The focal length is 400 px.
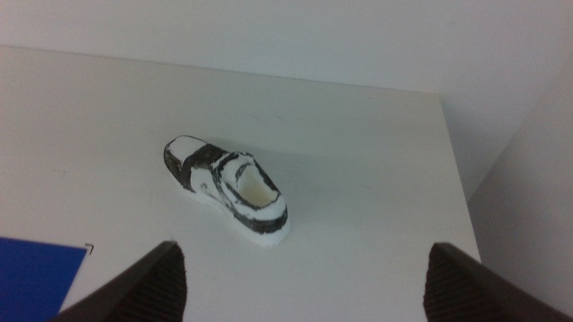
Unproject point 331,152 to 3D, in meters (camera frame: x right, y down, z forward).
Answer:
(0.064, -0.013, 0.505)

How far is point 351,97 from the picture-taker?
1.901ft

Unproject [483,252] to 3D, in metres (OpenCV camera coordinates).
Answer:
(0.346, 0.153, 0.695)

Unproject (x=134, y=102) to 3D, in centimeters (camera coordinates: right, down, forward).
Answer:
(-19.7, -8.2, 55.0)

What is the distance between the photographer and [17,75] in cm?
57.0

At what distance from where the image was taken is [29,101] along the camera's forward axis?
53.6cm

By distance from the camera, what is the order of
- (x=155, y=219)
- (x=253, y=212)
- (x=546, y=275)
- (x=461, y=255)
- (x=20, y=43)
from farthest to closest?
(x=20, y=43) > (x=546, y=275) > (x=155, y=219) > (x=253, y=212) > (x=461, y=255)

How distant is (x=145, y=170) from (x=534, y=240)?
0.531 m

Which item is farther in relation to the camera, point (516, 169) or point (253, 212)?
point (516, 169)

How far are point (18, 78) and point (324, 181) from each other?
45.0 cm

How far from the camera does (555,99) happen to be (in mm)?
547

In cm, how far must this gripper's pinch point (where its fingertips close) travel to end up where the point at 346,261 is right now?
29.7

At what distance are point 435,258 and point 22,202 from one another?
1.485 ft

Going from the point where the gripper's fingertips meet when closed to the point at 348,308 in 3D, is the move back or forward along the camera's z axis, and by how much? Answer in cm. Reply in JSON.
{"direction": "forward", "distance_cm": 25.3}

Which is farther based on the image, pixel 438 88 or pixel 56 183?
pixel 438 88

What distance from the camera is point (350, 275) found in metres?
0.393

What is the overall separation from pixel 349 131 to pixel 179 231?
253 millimetres

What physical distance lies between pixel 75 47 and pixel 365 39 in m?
0.419

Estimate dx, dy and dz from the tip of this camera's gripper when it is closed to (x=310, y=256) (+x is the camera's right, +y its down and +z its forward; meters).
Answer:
(0.022, 0.061, 0.286)

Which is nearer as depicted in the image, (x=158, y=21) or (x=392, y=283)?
(x=392, y=283)

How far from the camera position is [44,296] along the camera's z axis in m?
0.365

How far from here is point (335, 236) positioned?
1.384 feet

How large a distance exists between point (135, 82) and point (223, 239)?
0.967 ft

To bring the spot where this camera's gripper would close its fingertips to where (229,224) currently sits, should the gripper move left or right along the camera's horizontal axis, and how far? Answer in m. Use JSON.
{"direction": "left", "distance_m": 0.061}

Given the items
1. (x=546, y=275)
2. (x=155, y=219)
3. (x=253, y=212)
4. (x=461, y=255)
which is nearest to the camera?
(x=461, y=255)

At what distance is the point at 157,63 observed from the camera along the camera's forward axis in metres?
0.612

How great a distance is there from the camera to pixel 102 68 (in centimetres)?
60.0
